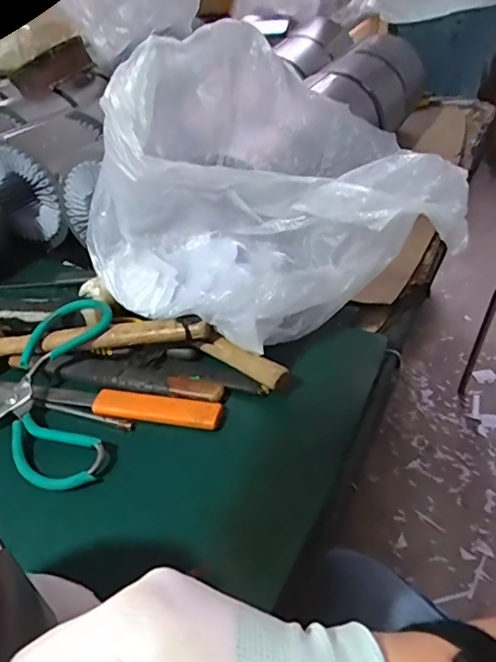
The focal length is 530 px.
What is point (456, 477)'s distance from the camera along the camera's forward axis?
1.302 m

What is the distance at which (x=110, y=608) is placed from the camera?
19.5cm

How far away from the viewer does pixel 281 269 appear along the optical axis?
535 millimetres

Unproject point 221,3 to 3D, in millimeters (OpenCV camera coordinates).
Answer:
(-78, -949, 1531)

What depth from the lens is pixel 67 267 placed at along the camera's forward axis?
0.725 meters

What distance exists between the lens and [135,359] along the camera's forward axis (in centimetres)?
52.1

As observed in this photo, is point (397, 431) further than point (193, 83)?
Yes

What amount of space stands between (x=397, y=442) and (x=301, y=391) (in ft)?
3.217

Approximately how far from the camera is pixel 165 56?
0.466m

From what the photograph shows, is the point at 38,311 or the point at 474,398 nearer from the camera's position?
the point at 38,311

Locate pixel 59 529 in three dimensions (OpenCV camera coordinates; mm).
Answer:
(-142, 149, 398)

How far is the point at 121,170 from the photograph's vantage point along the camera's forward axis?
1.655 ft

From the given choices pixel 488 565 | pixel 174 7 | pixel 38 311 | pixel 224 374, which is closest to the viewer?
pixel 224 374

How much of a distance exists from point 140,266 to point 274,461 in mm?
252

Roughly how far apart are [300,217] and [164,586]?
1.169ft

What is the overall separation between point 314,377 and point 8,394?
285 mm

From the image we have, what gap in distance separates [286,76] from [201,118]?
0.091m

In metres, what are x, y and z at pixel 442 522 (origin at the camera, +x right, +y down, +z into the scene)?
(0.445, 0.438, 1.207)

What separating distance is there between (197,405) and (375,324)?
0.219 metres

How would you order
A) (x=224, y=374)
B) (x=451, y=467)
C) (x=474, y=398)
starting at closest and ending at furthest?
(x=224, y=374), (x=451, y=467), (x=474, y=398)

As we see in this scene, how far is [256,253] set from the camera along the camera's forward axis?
1.767 feet

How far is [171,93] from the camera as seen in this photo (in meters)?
0.484

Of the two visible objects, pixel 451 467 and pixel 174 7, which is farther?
pixel 451 467
